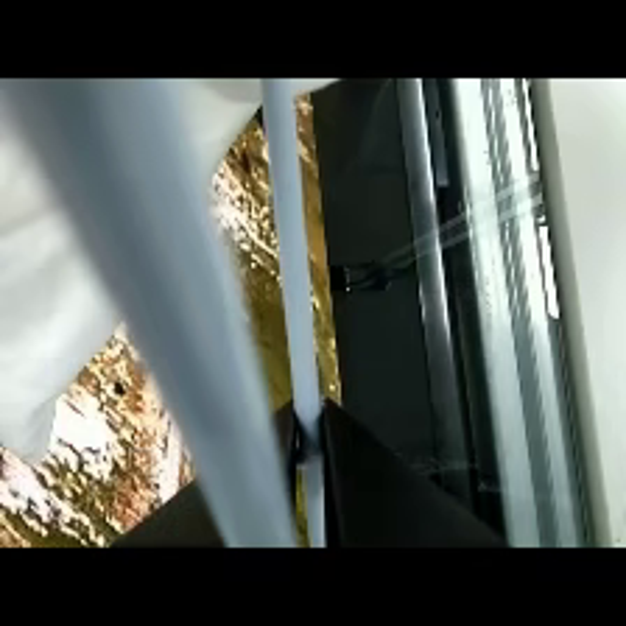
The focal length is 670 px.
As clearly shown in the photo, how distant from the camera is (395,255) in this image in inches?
12.05

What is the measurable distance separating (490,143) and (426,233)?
0.168ft

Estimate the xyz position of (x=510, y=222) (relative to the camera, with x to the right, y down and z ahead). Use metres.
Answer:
(0.100, -0.047, 0.308)

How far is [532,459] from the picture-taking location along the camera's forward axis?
30.7 centimetres

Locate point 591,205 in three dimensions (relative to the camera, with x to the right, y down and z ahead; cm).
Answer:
(13.5, -5.3, 30.3)

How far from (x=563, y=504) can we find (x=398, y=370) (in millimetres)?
98

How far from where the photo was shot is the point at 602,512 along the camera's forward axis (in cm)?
30.4

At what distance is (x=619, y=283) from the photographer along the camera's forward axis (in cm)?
30.2

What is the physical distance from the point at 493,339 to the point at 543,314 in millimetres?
26

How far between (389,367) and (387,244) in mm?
56

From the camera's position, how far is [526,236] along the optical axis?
307 mm

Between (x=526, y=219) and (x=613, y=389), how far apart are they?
8.6 cm

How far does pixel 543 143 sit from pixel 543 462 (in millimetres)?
146

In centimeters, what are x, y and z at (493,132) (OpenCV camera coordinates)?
(9.3, -8.8, 30.9)

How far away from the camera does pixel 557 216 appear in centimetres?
30.5

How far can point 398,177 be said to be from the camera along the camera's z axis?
308 mm

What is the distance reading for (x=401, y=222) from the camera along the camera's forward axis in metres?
0.307

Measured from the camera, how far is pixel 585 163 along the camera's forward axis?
0.303 meters
